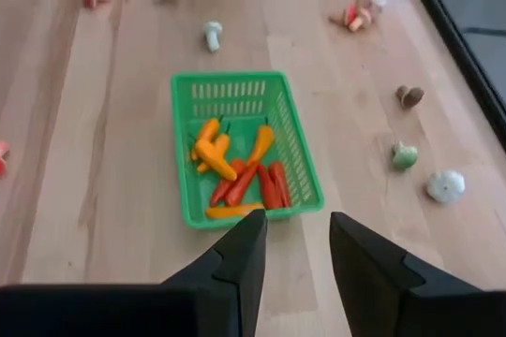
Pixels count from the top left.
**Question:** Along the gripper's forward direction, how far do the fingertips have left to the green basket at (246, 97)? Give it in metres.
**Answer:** 0.233 m

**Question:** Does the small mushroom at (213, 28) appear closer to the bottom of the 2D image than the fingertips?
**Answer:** no

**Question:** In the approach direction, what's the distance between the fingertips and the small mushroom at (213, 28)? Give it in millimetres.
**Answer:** 315 mm

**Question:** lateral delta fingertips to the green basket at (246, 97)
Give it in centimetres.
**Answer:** left by 3.9 cm

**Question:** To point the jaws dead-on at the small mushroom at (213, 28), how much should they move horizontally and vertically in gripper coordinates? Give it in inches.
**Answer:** left by 3.4 in, up by 3.5 in

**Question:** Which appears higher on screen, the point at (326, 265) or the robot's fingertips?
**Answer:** the robot's fingertips

